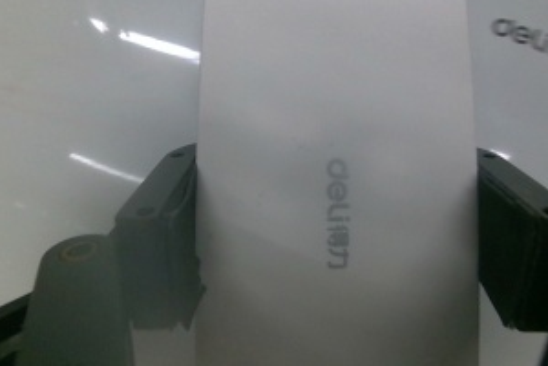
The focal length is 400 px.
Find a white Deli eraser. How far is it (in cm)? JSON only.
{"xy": [337, 160], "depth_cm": 8.4}
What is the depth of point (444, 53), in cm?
8.7
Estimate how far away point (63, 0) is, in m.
0.124
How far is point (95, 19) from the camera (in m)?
0.124
